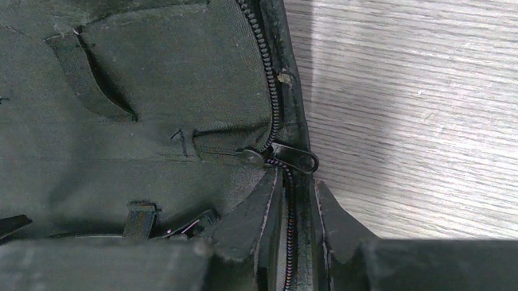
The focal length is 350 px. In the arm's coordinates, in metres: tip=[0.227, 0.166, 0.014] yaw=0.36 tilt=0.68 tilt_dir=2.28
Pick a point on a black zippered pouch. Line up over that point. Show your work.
Black zippered pouch: at (135, 98)
Where the gripper would land: (298, 186)
Error right in the image ~ -0.072 m
Error up in the image ~ 0.037 m
Image right, in the arm's axes = (cos(yaw), sin(yaw)) = (cos(0.36), sin(0.36)) = (0.936, 0.352)
Image up, in the arm's axes = (-sin(yaw), cos(yaw)) = (-0.352, 0.936)
Move = error right * image right + error up * image up = -0.072 * (0.936, 0.352) + 0.037 * (-0.352, 0.936) = (-0.080, 0.009) m
Target = tip + move = (0.227, 0.166) + (-0.080, 0.009) = (0.147, 0.175) m
Length of the move = sqrt((-0.080)**2 + 0.009**2) = 0.081 m
Lined up already (within 0.02 m)? 0.081 >= 0.02, so no
